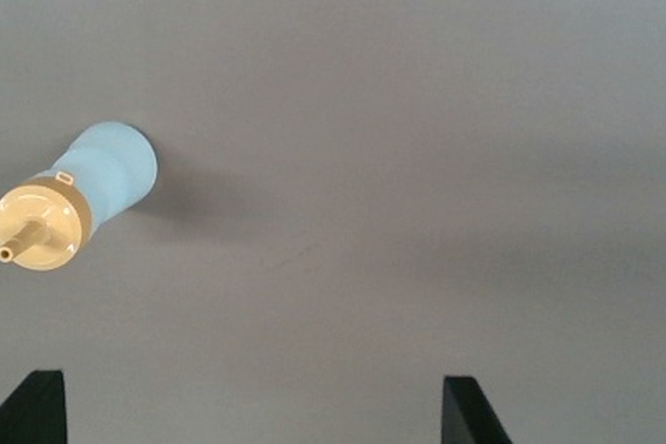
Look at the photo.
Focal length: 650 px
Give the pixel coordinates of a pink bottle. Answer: I can't see the pink bottle here.
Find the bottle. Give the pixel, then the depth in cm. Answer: <107, 173>, 42.0cm
